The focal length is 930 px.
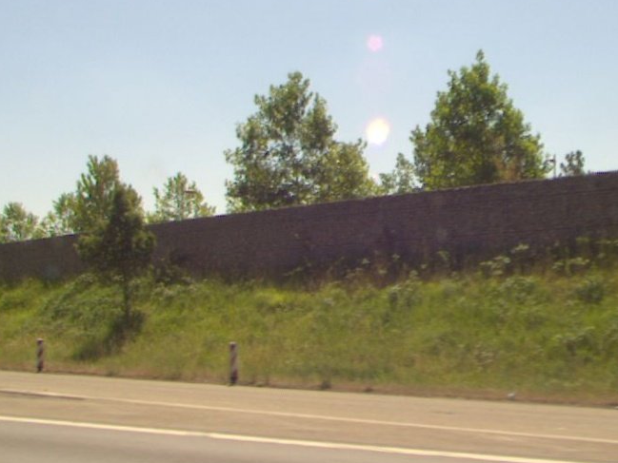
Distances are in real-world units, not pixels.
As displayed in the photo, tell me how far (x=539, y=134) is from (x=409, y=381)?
71.5 ft

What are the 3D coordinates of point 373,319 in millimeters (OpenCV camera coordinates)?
(1991, 2589, 28088)

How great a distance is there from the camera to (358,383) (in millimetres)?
21715

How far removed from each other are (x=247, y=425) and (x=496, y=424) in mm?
3746

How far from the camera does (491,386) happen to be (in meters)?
20.3

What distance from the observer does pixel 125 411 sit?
627 inches

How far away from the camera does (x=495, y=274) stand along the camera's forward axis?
2748 centimetres

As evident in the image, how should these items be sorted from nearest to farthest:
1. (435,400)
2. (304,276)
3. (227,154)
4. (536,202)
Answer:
1. (435,400)
2. (536,202)
3. (304,276)
4. (227,154)

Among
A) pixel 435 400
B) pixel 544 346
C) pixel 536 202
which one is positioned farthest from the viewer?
pixel 536 202

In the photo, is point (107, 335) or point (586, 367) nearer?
point (586, 367)

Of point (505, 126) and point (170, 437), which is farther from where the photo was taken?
point (505, 126)

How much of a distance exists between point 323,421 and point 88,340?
23716mm

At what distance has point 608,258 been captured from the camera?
1012 inches

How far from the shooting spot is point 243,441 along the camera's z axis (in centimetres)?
1190

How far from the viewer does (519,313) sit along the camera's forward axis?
82.6 feet

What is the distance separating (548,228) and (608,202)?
2.01m

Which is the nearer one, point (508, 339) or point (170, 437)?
point (170, 437)

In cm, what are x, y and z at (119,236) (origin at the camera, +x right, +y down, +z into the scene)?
(-719, 20, 3638)

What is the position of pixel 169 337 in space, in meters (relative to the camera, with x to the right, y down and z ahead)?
(-4.94, 3.63, 33.38)

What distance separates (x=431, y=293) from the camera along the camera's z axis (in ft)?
92.0

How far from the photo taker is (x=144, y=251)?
36.8 meters

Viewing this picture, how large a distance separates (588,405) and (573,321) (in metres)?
6.75

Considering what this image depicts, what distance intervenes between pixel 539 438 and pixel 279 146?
33961mm
